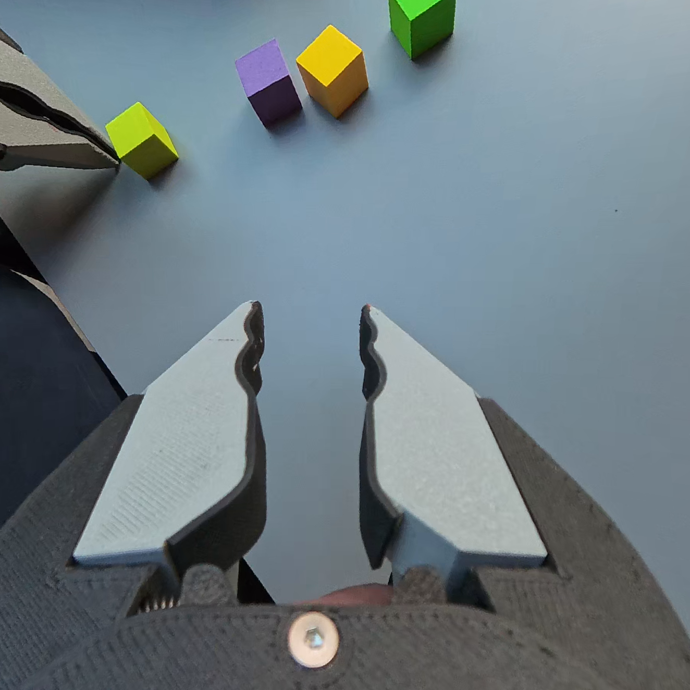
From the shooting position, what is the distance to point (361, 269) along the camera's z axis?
22.3 cm

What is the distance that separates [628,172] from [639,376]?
0.094m

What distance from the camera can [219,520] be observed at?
0.216 feet

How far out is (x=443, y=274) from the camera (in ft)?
0.706

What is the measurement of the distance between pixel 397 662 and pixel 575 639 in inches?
0.96

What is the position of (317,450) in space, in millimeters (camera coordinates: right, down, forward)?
(-16, 54, 214)

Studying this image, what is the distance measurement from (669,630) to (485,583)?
2.3 centimetres

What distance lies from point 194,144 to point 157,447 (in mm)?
235

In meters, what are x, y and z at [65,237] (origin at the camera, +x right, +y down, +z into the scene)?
(-0.187, -0.071, 0.263)

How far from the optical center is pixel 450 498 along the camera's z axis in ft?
0.239

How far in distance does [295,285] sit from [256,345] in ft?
0.357

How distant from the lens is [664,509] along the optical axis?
0.184m

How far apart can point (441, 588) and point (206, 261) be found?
0.222 meters

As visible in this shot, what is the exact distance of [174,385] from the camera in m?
0.093

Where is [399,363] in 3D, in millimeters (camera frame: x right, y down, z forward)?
(13, 5, 107)

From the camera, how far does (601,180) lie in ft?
0.681

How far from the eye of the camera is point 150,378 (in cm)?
23.8

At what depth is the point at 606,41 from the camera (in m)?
0.216
